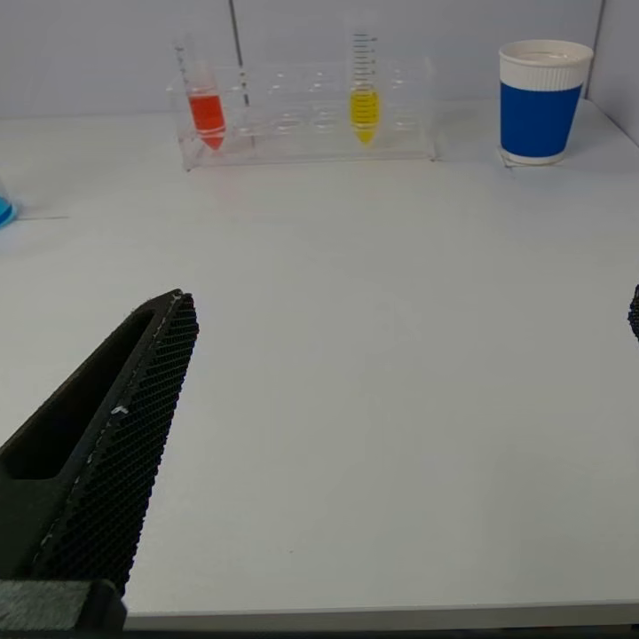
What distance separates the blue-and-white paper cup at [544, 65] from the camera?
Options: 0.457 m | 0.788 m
0.457 m

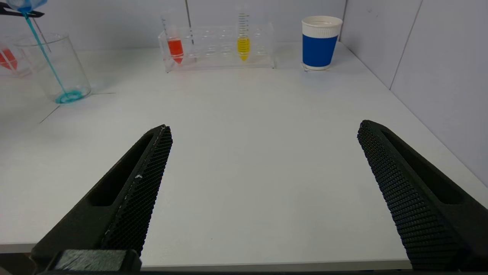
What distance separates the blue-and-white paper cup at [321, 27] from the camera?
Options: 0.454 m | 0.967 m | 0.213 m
0.454 m

